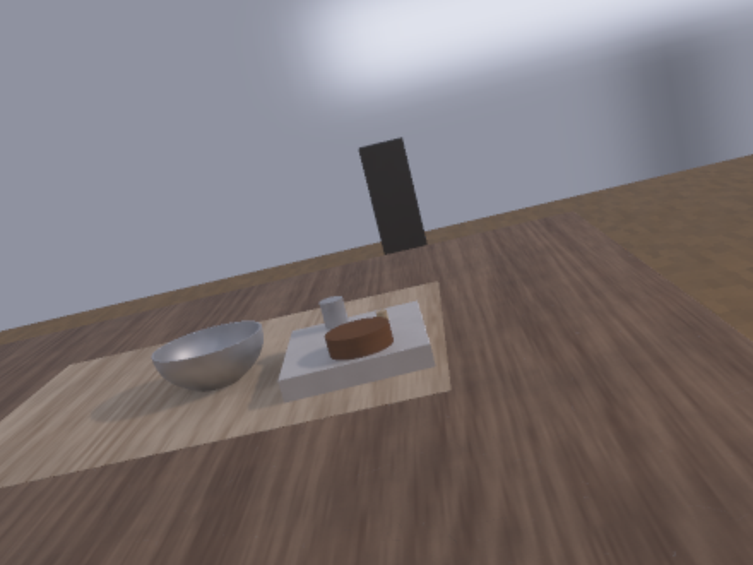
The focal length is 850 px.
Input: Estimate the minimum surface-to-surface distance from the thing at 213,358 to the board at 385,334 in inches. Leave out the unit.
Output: 0.7
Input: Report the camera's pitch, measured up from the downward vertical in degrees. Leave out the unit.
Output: 78
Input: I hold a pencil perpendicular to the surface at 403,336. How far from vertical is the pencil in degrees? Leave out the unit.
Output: 1
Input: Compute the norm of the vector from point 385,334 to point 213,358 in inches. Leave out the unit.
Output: 5.0
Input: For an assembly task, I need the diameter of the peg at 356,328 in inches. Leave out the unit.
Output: 1.8
